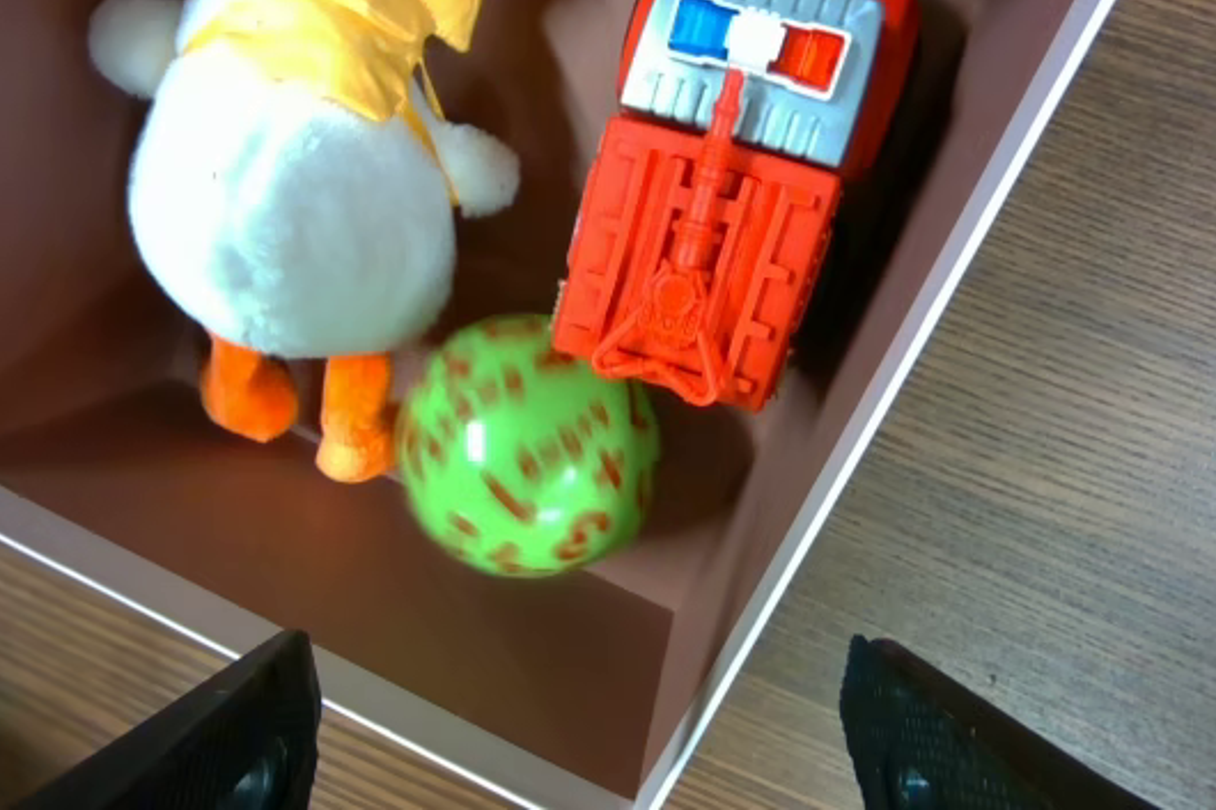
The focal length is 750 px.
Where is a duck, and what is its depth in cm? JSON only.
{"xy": [297, 191], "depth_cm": 14.6}
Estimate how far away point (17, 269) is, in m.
0.177
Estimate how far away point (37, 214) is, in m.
0.176
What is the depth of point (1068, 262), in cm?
18.7
